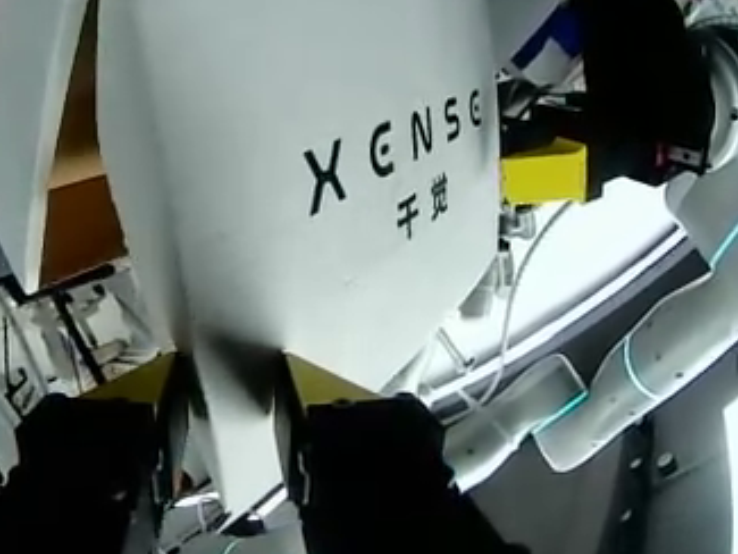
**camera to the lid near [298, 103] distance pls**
11.1 cm

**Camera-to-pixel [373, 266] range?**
15.8 cm

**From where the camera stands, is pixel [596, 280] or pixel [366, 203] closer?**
Pixel [366, 203]

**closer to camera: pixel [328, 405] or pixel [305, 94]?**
Pixel [328, 405]

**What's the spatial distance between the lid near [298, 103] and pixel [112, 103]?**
4.7 cm

